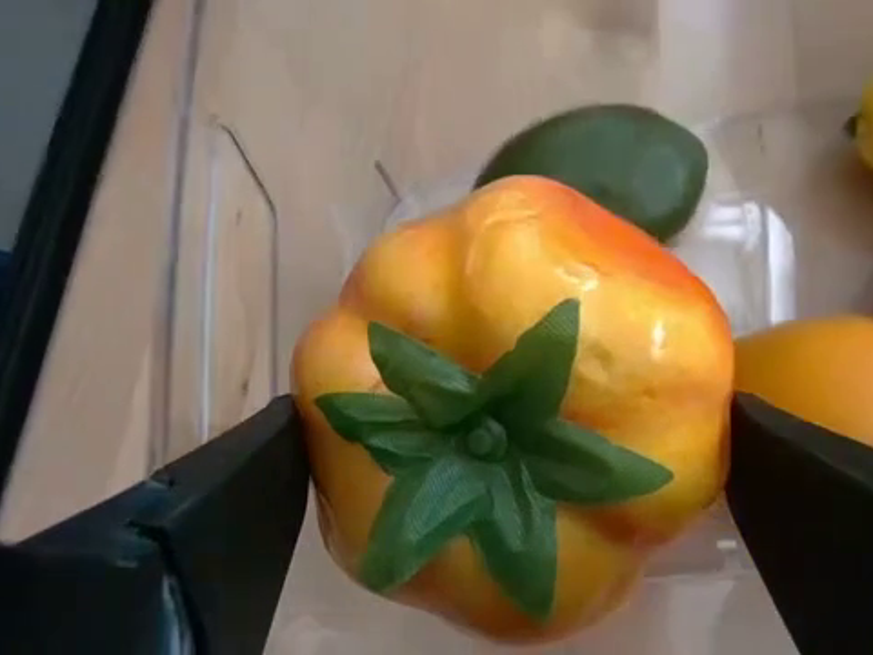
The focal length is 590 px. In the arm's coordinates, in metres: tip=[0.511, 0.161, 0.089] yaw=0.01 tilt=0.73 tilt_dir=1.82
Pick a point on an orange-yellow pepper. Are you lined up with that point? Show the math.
Orange-yellow pepper: pixel (461, 279)
Where the gripper would land if lowered vertically: (510, 430)
Error right in the picture ~ -0.004 m
Error up in the picture ~ 0.019 m
Picture right, in the arm's axes = (cos(yaw), sin(yaw)) = (cos(0.01), sin(0.01)) = (1.000, 0.010)
Picture up, in the arm's axes = (-sin(yaw), cos(yaw)) = (-0.010, 1.000)
Move = error right * picture right + error up * picture up = -0.004 * (1.000, 0.010) + 0.019 * (-0.010, 1.000) = (-0.004, 0.019) m
New position = tip + move = (0.511, 0.161) + (-0.004, 0.019) = (0.507, 0.180) m
Length of the move = sqrt((-0.004)**2 + 0.019**2) = 0.019 m
Lined up (within 0.02 m)? 0.019 < 0.02, so yes
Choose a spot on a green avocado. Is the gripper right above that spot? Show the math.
Green avocado: pixel (610, 148)
Where the gripper would land if lowered vertically: (510, 430)
Error right in the picture ~ 0.027 m
Error up in the picture ~ 0.084 m
Picture right, in the arm's axes = (cos(yaw), sin(yaw)) = (cos(0.01), sin(0.01)) = (1.000, 0.010)
Picture up, in the arm's axes = (-sin(yaw), cos(yaw)) = (-0.010, 1.000)
Move = error right * picture right + error up * picture up = 0.027 * (1.000, 0.010) + 0.084 * (-0.010, 1.000) = (0.026, 0.084) m
New position = tip + move = (0.511, 0.161) + (0.026, 0.084) = (0.537, 0.245) m
Length of the move = sqrt(0.026**2 + 0.084**2) = 0.088 m
Lined up (within 0.02 m)? 0.088 >= 0.02, so no
